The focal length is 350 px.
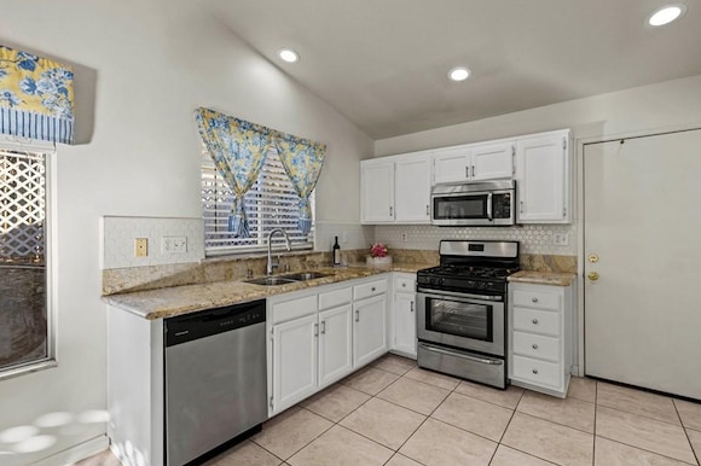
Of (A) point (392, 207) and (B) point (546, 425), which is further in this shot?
(A) point (392, 207)

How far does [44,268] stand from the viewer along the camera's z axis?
6.39 ft

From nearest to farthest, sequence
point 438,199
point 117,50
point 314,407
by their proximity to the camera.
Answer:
1. point 117,50
2. point 314,407
3. point 438,199

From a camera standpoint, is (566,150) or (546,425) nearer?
(546,425)

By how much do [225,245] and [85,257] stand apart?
964mm

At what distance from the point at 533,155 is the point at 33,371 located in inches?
149

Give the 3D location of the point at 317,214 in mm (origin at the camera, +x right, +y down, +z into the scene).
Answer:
(-342, -191, 3582)

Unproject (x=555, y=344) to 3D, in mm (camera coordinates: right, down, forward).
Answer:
(1569, 857, 2672)

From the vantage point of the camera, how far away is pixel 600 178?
2.99 meters

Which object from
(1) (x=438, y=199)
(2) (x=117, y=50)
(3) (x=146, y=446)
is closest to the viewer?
(3) (x=146, y=446)

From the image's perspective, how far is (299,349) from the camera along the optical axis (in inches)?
97.9

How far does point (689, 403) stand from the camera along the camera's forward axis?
103 inches

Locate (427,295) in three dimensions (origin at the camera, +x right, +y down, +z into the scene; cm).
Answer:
(70, 57, 320)

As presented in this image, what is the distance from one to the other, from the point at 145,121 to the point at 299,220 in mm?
1511

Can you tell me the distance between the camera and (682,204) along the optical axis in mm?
2670

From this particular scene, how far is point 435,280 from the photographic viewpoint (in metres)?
3.13

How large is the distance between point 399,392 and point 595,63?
2943 mm

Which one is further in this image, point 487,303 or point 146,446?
point 487,303

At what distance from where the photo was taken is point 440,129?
3.92 m

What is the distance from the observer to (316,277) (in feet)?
10.4

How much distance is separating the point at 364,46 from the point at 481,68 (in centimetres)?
96

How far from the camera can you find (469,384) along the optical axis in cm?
296

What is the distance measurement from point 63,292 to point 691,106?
14.6 feet
